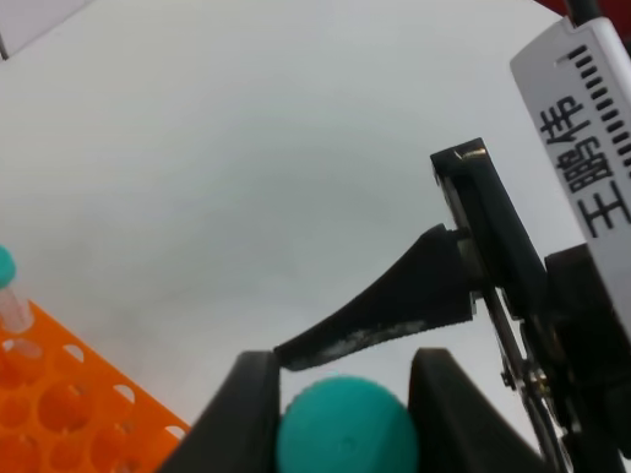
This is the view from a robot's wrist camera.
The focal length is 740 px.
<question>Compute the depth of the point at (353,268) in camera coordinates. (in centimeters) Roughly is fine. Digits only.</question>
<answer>51</answer>
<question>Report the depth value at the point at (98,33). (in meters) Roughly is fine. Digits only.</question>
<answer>0.59</answer>
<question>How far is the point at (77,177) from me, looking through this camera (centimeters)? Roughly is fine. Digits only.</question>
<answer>52</answer>
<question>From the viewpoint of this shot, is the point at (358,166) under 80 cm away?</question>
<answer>Yep.</answer>
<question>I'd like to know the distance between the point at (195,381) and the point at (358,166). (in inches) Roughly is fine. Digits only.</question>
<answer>8</answer>
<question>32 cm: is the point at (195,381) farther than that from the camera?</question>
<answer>Yep.</answer>
